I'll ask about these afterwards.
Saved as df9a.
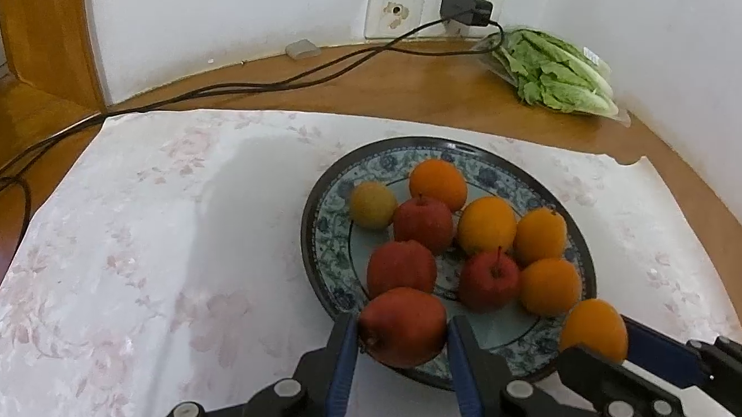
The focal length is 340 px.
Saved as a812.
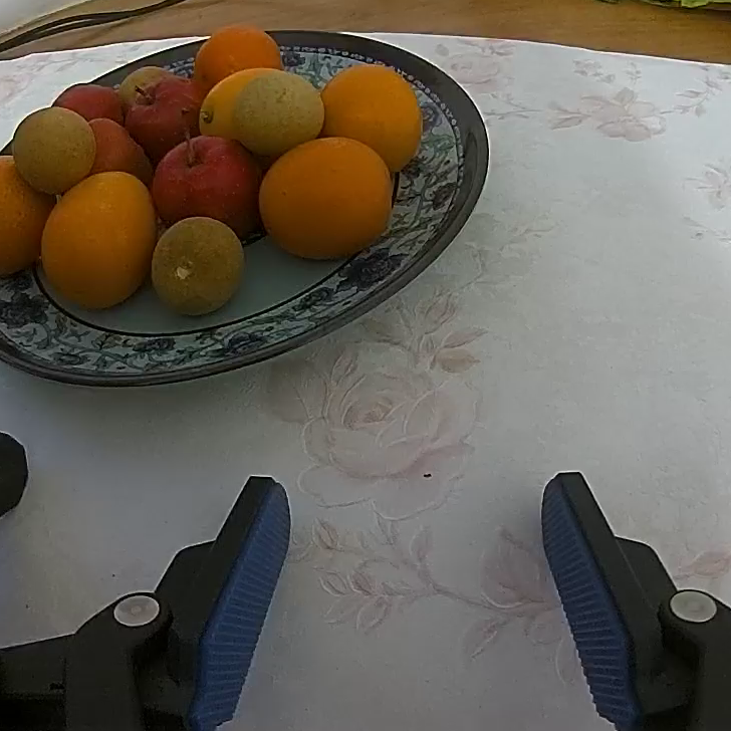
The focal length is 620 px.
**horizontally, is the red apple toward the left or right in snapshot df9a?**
Right

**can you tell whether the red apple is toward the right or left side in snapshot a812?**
Left

